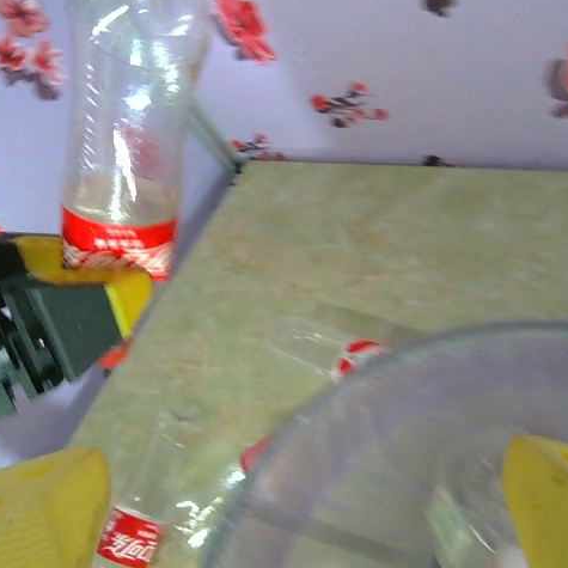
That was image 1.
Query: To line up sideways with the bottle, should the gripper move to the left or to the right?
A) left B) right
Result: A)
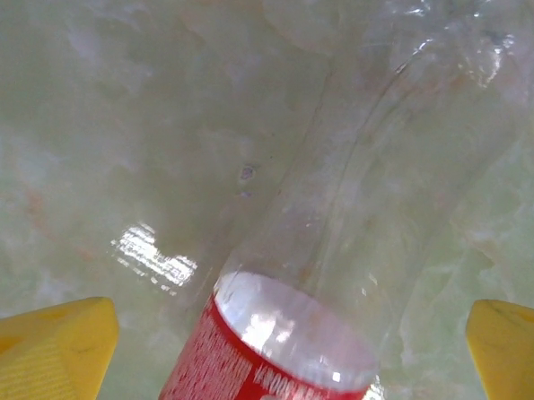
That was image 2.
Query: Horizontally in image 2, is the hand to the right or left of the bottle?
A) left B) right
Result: A)
